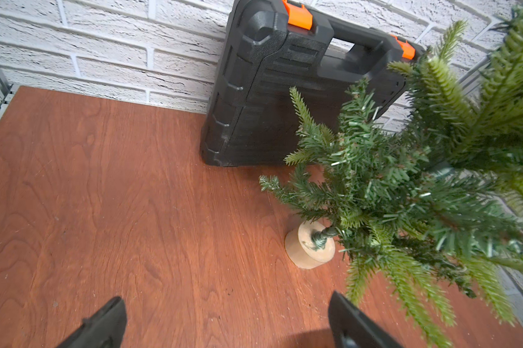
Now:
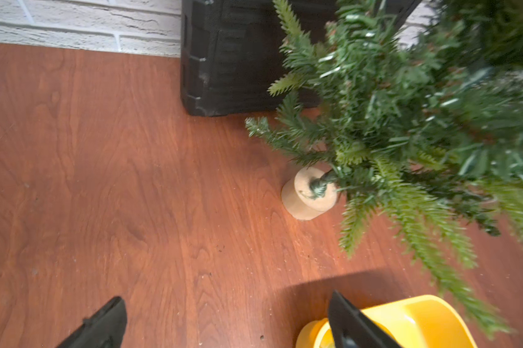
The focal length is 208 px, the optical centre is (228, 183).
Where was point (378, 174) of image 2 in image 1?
[375, 239]
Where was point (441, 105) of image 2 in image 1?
[420, 196]
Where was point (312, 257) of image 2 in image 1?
[313, 306]
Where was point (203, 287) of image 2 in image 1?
[212, 330]
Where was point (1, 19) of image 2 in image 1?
[54, 71]
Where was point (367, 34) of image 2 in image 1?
[364, 136]
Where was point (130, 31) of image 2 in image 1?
[160, 89]
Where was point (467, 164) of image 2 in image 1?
[441, 242]
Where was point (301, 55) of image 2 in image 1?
[313, 140]
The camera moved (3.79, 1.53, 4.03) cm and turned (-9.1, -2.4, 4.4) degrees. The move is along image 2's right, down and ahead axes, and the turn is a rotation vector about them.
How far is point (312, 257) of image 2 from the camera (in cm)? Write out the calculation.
In image 1: (313, 306)
Lens distortion: small, but non-square pixels can throw off triangulation
Depth: about 34.0 cm
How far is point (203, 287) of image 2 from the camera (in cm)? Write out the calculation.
In image 1: (212, 330)
Lens distortion: small, but non-square pixels can throw off triangulation
Depth: about 28.8 cm
